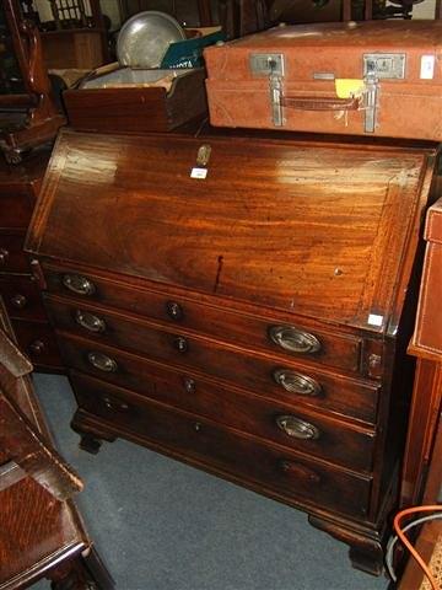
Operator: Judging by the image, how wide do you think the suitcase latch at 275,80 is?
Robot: Approx. 0.07 meters
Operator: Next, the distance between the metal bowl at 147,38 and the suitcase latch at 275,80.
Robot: Approx. 0.67 meters
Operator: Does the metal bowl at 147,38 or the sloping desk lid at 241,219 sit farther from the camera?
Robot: The metal bowl
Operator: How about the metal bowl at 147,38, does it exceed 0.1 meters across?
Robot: Yes
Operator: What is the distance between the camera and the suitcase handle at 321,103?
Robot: Approx. 1.77 meters
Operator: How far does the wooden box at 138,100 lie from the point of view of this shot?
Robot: Approx. 2.01 meters
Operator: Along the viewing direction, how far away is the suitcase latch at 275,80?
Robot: Approx. 1.81 meters
